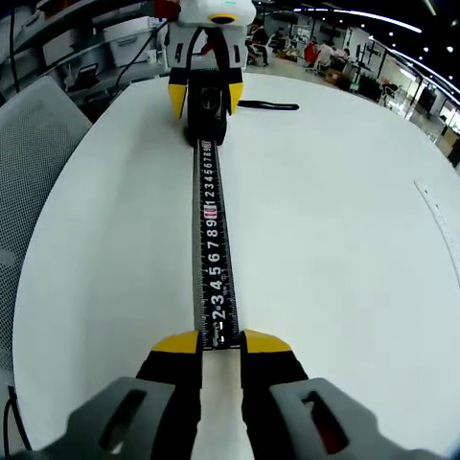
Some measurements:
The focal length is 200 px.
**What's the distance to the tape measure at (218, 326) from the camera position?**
11.4 cm

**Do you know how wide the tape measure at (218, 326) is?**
2.5 cm

